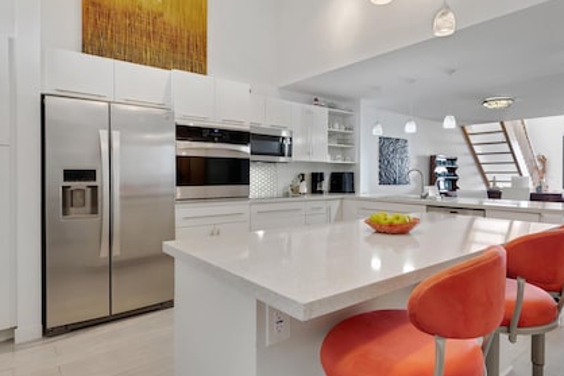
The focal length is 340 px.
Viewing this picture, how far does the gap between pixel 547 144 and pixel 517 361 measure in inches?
421

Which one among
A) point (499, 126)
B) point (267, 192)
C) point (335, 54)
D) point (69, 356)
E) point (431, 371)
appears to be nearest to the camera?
point (431, 371)

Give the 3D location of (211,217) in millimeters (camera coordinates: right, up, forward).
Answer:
(-705, -307, 3588)

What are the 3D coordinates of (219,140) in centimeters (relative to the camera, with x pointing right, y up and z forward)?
(-64, 50, 367)

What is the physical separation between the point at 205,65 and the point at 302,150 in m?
1.59

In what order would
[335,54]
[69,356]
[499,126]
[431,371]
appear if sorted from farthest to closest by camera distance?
[499,126]
[335,54]
[69,356]
[431,371]

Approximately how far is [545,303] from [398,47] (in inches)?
98.9

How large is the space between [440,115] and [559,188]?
6980mm

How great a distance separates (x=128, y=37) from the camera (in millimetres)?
3665

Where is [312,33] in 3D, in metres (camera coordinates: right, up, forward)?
(0.39, 1.89, 4.15)

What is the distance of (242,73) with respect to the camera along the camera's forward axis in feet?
14.7

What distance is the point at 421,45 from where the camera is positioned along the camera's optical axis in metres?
2.95

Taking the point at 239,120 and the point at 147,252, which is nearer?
the point at 147,252

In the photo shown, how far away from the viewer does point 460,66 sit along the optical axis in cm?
353

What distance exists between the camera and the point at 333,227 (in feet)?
6.80

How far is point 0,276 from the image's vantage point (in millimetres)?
2679

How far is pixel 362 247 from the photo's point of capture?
1443mm

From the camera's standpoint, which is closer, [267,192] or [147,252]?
[147,252]

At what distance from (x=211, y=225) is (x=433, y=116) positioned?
5.12 meters

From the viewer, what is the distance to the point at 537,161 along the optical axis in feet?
32.2

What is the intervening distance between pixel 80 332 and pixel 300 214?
2.46m

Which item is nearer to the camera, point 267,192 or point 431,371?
point 431,371

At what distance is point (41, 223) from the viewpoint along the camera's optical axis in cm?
279
